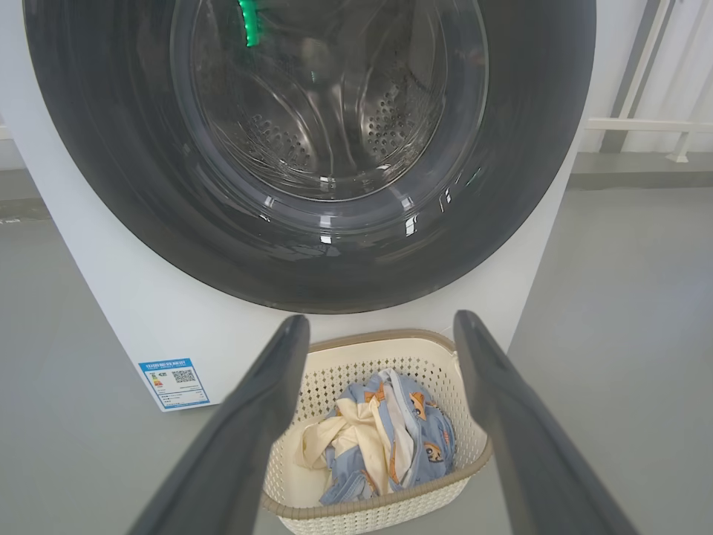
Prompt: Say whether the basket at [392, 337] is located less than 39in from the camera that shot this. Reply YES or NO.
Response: YES.

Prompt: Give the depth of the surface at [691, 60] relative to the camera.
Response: 42.7in.

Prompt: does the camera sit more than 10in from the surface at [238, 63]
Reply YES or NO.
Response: YES.

